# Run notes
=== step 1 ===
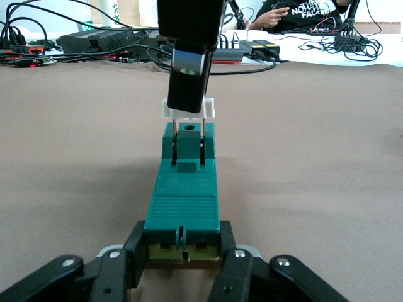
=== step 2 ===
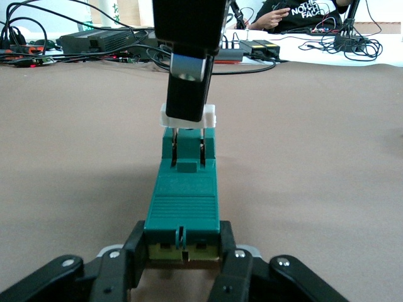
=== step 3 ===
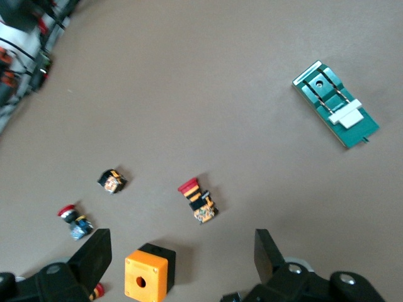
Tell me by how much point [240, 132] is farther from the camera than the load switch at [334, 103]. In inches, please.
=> 3.3 inches.
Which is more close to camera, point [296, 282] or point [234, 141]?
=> Point [296, 282].
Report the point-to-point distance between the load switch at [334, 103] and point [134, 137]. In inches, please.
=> 13.8 inches.
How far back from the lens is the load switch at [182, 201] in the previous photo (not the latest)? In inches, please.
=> 6.0 inches.
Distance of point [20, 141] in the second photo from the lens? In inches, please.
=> 11.0 inches.
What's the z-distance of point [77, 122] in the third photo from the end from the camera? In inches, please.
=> 12.6 inches.
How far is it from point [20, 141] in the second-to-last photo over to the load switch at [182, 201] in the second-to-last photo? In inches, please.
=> 9.4 inches.
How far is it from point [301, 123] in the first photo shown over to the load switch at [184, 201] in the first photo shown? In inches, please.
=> 8.9 inches.
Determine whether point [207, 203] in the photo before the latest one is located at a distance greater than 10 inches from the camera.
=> No.
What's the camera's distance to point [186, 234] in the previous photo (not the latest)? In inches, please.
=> 5.3 inches.
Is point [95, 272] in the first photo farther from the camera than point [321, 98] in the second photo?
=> No.
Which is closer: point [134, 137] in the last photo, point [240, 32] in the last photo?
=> Point [240, 32] in the last photo.
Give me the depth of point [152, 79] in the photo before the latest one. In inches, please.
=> 18.8 inches.
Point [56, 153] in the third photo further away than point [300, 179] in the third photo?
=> Yes.
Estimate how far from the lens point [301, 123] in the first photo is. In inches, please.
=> 12.4 inches.
